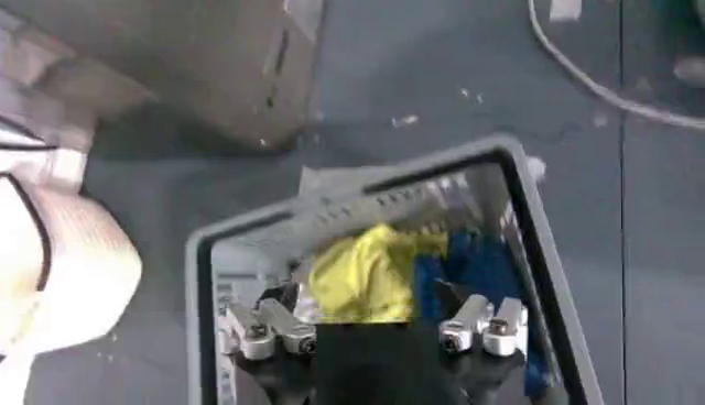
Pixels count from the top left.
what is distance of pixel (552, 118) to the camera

Its depth is about 0.469 m.

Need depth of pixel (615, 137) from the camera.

Roughly 0.439 m.

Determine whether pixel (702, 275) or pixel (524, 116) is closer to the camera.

Pixel (702, 275) is nearer.

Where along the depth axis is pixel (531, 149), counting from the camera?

Roughly 0.471 m.

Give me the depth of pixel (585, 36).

0.474 m.

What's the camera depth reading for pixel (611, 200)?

The depth is 0.428 m.

